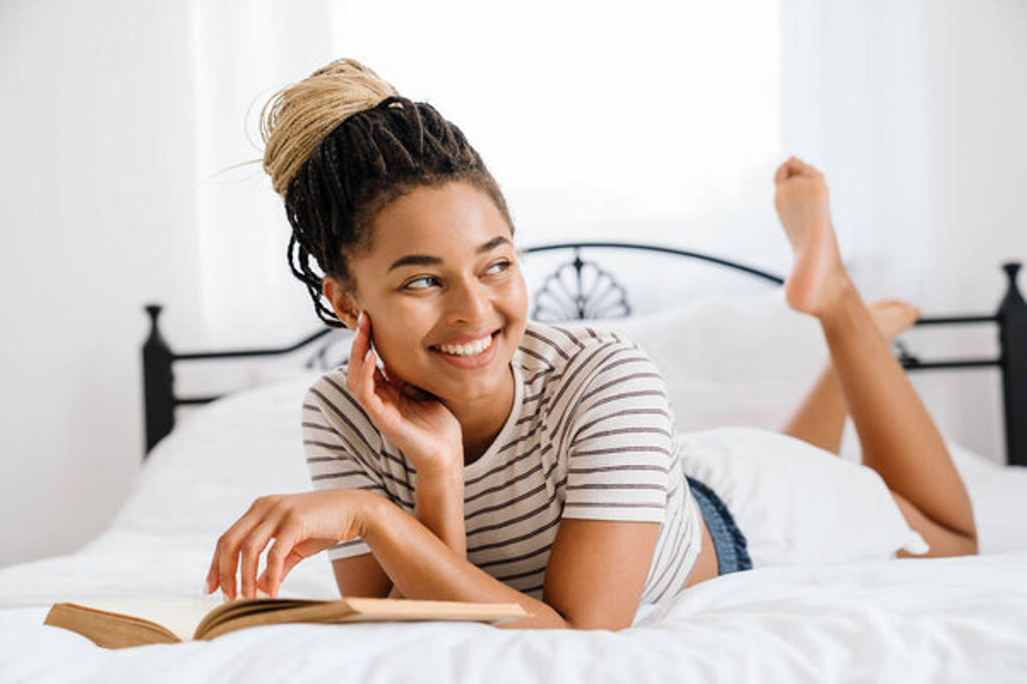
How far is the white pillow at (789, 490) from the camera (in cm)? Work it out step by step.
Edge pixels: (681, 437), (926, 551)
True size ~ 39.6 cm
Size in the image = sqrt((926 - 681)**2 + (551 - 437)**2) = 270 px
Focal length ~ 1000 px
Depth = focal length * true size / size in the image = 1000 * 39.6 / 270 = 146.7 cm
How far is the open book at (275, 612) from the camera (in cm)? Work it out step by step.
Edge pixels: (45, 625), (521, 609)
True size ~ 36.4 cm
Size in the image = sqrt((521 - 45)**2 + (625 - 609)**2) = 476 px
Depth = focal length * true size / size in the image = 1000 * 36.4 / 476 = 76.5 cm
